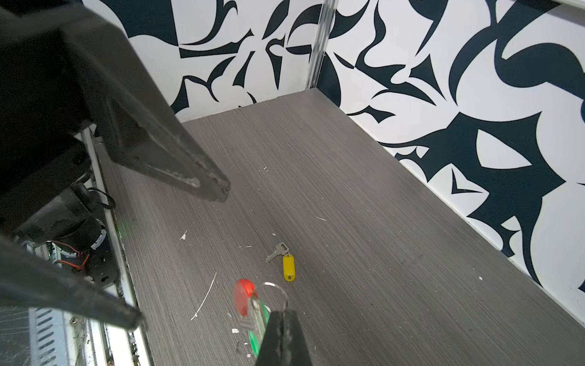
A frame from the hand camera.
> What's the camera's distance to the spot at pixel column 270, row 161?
About 61.3 cm
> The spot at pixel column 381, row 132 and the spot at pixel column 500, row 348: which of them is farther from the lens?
The spot at pixel column 381, row 132
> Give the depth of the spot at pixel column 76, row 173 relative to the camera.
About 11.5 cm
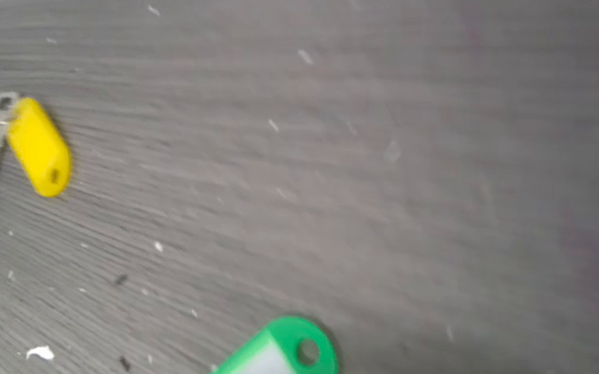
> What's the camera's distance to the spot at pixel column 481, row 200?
About 9.5 cm
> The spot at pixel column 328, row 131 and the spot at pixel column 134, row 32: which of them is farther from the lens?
The spot at pixel column 134, row 32
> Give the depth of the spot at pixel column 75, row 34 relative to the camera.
About 16.7 cm
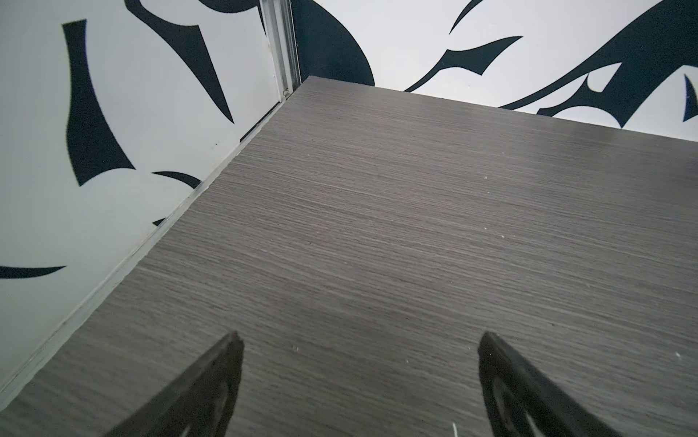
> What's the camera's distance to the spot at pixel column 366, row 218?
About 23.3 cm
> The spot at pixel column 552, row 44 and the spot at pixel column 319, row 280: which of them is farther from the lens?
The spot at pixel column 552, row 44
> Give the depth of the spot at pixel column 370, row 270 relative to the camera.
About 19.8 cm
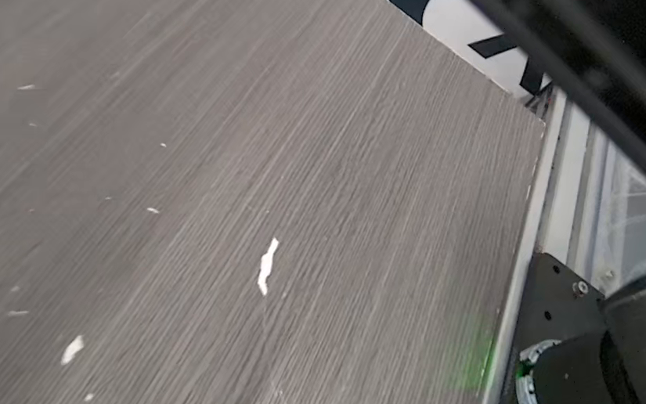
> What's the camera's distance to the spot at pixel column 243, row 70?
About 36.8 cm
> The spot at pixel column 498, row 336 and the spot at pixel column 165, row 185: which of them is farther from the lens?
The spot at pixel column 498, row 336
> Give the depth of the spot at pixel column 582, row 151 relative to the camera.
About 48.6 cm
